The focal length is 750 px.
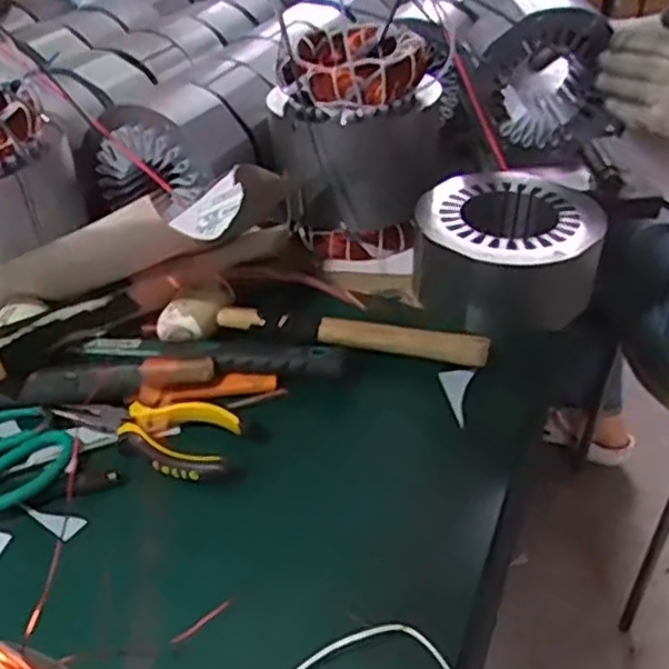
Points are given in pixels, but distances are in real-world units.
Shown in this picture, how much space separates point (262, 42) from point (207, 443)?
54.5cm

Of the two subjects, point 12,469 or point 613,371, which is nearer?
point 12,469

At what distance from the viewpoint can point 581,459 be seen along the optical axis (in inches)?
61.42

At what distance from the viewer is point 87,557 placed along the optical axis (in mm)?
475

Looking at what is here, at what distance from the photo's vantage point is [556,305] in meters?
0.63

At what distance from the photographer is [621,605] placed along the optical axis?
129.7 cm

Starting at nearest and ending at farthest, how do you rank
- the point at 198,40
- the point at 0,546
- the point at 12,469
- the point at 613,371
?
the point at 0,546 < the point at 12,469 < the point at 198,40 < the point at 613,371

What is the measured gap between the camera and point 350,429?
0.55m

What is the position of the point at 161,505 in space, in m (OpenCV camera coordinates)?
(-0.115, 0.113, 0.493)

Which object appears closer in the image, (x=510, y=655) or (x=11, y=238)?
(x=11, y=238)

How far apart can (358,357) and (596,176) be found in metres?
0.39

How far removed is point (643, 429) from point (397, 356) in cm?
121.2

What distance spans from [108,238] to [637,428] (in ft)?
4.58

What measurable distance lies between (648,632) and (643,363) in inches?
19.49

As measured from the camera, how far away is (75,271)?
569 millimetres

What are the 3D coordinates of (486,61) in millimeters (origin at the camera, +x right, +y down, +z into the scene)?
(148, -267, 752)

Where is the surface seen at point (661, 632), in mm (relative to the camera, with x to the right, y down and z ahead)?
(545, 498, 1260)

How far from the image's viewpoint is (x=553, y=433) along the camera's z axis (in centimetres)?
165.8

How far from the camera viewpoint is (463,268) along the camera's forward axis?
0.62 metres

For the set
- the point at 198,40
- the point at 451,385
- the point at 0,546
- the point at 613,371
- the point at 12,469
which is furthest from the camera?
the point at 613,371

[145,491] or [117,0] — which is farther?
[117,0]

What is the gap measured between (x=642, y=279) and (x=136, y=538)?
83.7 cm

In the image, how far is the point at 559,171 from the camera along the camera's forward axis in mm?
860
